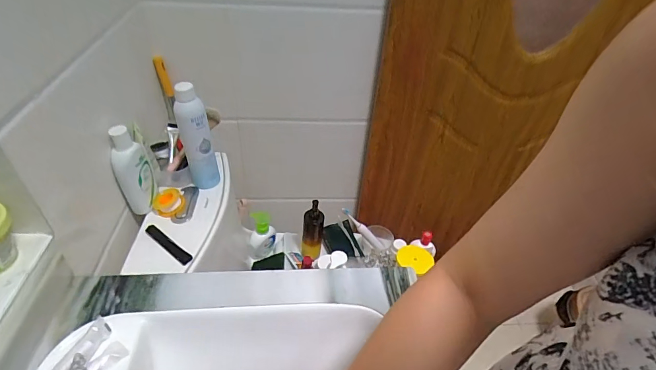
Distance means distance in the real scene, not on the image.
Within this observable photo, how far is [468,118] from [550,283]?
920 mm

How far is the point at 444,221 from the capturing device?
53.95 inches

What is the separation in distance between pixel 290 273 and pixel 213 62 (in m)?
0.68

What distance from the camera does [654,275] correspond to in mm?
206

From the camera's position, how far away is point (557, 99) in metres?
1.10

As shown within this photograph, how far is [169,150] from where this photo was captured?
2.981ft

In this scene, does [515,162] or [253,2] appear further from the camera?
[515,162]

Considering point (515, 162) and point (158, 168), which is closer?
point (158, 168)

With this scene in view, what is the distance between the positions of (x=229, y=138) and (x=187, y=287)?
0.66 metres

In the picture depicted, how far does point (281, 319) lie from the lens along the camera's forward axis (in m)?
0.45

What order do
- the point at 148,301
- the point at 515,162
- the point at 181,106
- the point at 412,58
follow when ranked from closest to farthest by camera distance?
the point at 148,301
the point at 181,106
the point at 412,58
the point at 515,162

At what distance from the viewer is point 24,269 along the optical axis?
49.8cm

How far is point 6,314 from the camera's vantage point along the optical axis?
459 millimetres

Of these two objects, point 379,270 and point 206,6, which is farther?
point 206,6

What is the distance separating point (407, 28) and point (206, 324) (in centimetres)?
74.4

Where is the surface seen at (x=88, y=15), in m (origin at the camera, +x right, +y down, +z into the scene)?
(-0.542, -0.382, 0.859)

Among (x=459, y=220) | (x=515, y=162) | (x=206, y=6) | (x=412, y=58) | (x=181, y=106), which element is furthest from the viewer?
(x=459, y=220)

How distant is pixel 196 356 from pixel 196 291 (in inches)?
5.21

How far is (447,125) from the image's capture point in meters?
1.13

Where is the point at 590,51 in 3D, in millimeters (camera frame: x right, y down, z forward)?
(710, -362, 1029)

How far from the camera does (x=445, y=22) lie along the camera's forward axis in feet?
3.02

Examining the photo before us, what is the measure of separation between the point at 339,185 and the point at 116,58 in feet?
2.50

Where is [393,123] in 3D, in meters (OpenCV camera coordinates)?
(0.189, -0.179, 1.104)
